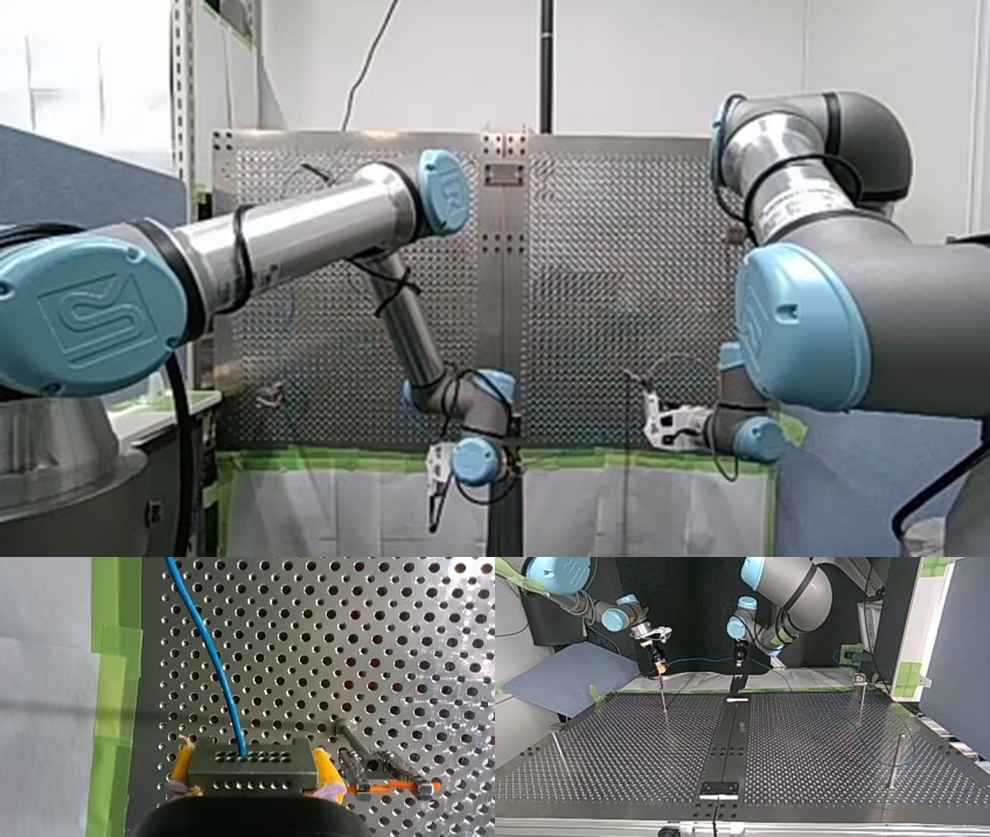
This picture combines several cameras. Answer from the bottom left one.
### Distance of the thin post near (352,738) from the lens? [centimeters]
about 26.2 cm

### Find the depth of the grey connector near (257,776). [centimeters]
about 12.2 cm

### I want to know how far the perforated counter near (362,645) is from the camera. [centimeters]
about 30.4 cm

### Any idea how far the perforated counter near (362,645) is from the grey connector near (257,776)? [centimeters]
about 22.0 cm

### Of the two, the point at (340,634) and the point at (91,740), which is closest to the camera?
the point at (340,634)

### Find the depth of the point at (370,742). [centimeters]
about 31.2 cm

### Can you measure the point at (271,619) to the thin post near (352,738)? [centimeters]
about 12.7 cm

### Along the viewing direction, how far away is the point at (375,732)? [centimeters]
about 31.0 cm

